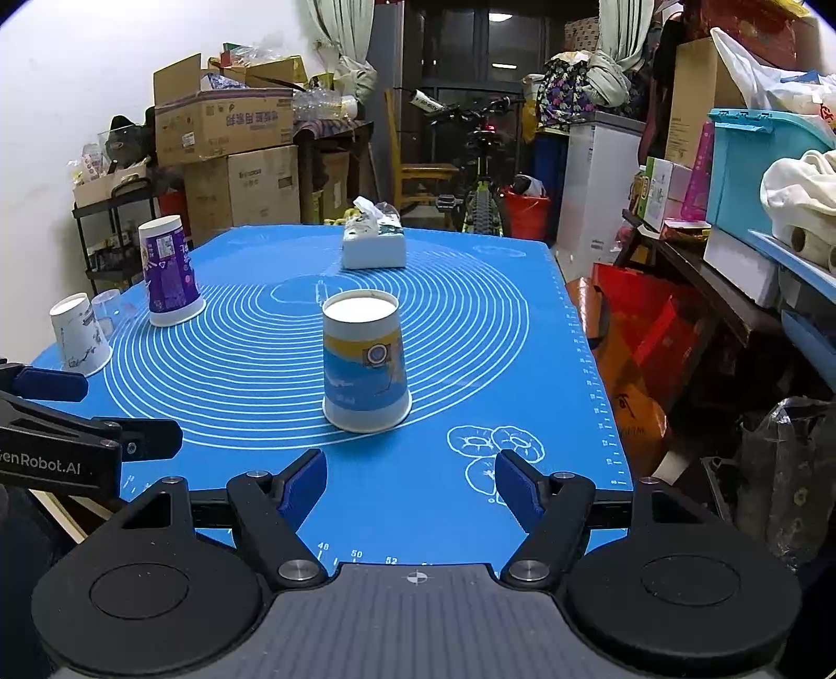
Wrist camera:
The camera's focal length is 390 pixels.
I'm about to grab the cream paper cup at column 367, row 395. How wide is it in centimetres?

5.4

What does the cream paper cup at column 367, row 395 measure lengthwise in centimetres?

10.0

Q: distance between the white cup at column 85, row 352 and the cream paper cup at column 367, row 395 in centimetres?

32.2

